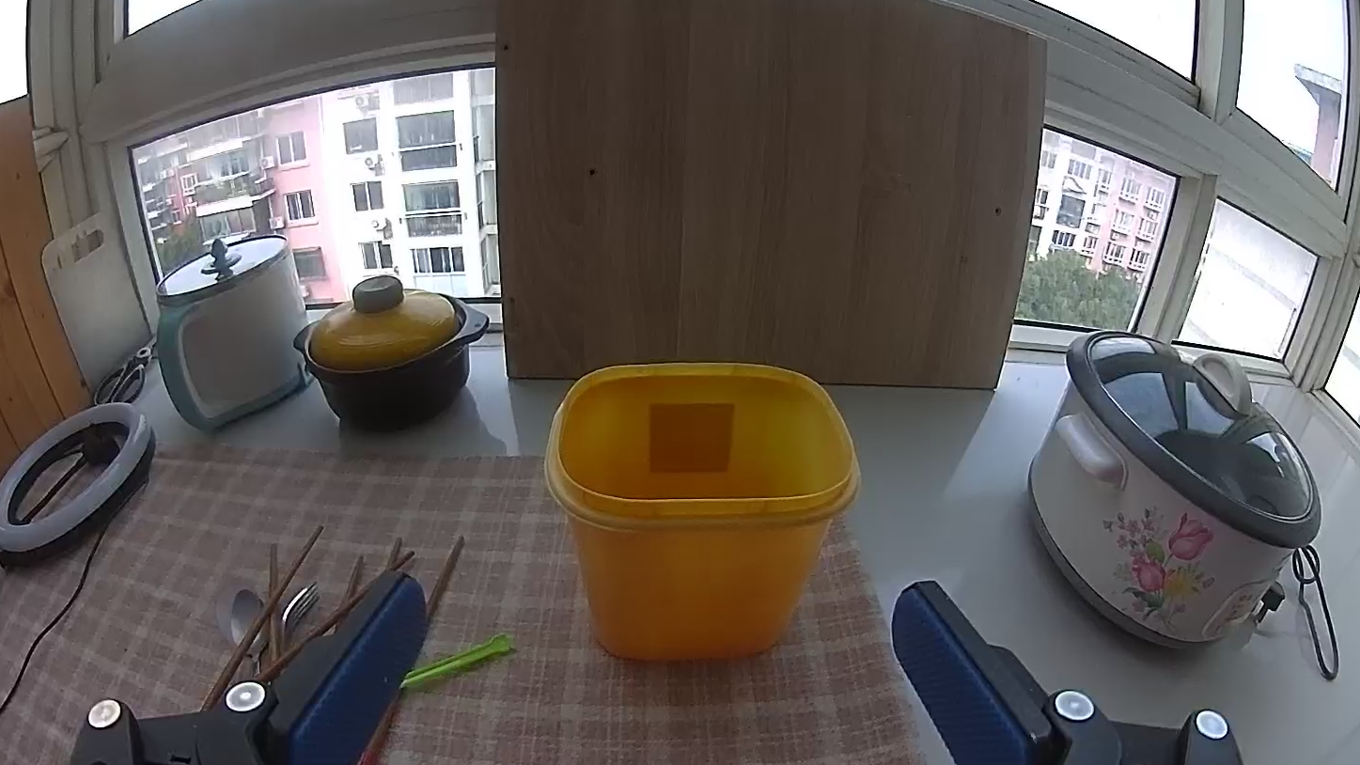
The breadth of the yellow plastic bin is about 12 centimetres.
Physically, the yellow plastic bin is about 17 centimetres in length.
distance from the flowered slow cooker at x=1117, y=484 to the yellow plastic bin at x=678, y=555 is roughly 29 centimetres
Depth-wise, of the yellow plastic bin and the flowered slow cooker, the nearer is the yellow plastic bin.
